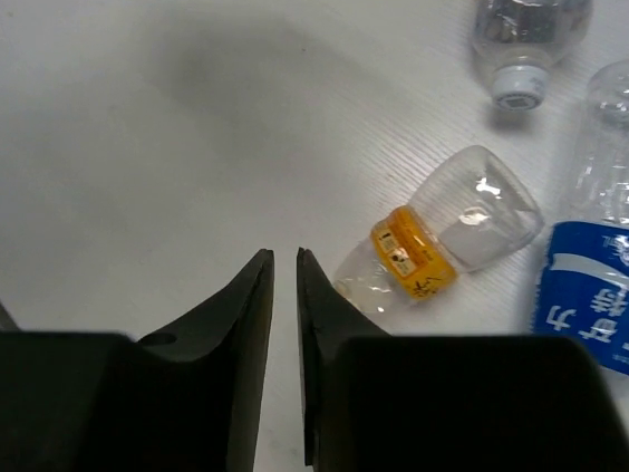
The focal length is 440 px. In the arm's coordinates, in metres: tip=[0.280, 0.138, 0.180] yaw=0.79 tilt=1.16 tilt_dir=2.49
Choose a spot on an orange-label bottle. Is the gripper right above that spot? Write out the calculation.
Orange-label bottle: at (443, 232)
Spot straight below the gripper: (362, 293)
Error right in the picture ≈ 0.055 m
Error up in the picture ≈ 0.035 m
Picture right, in the arm's axes = (cos(yaw), sin(yaw)) = (cos(0.79), sin(0.79)) = (0.704, 0.710)
Picture up, in the arm's axes = (-sin(yaw), cos(yaw)) = (-0.710, 0.704)
Move = error right × picture right + error up × picture up = 0.055 × (0.704, 0.710) + 0.035 × (-0.710, 0.704) = (0.014, 0.064) m
Target = tip + move = (0.280, 0.138) + (0.014, 0.064) = (0.294, 0.202) m
Length of the move = √(0.014² + 0.064²) = 0.066 m
Lined up (within 0.02 m)? 0.066 ≥ 0.02, so no
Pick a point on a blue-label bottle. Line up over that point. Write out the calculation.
Blue-label bottle: at (603, 281)
Spot straight below the gripper: (362, 293)
Error right in the picture ≈ 0.128 m
Error up in the picture ≈ 0.000 m
Picture right, in the arm's axes = (cos(yaw), sin(yaw)) = (cos(0.79), sin(0.79)) = (0.704, 0.710)
Picture up, in the arm's axes = (-sin(yaw), cos(yaw)) = (-0.710, 0.704)
Move = error right × picture right + error up × picture up = 0.128 × (0.704, 0.710) + 0.000 × (-0.710, 0.704) = (0.090, 0.091) m
Target = tip + move = (0.280, 0.138) + (0.090, 0.091) = (0.370, 0.229) m
Length of the move = √(0.090² + 0.091²) = 0.128 m
Lined up before the move (within 0.02 m)? 0.128 ≥ 0.02, so no
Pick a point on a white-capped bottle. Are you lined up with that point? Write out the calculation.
White-capped bottle: at (533, 3)
Spot straight below the gripper: (362, 293)
Error right in the picture ≈ 0.114 m
Error up in the picture ≈ 0.156 m
Picture right, in the arm's axes = (cos(yaw), sin(yaw)) = (cos(0.79), sin(0.79)) = (0.704, 0.710)
Picture up, in the arm's axes = (-sin(yaw), cos(yaw)) = (-0.710, 0.704)
Move = error right × picture right + error up × picture up = 0.114 × (0.704, 0.710) + 0.156 × (-0.710, 0.704) = (-0.031, 0.191) m
Target = tip + move = (0.280, 0.138) + (-0.031, 0.191) = (0.249, 0.329) m
Length of the move = √((-0.031)² + 0.191²) = 0.193 m
Lined up (within 0.02 m)? 0.193 ≥ 0.02, so no
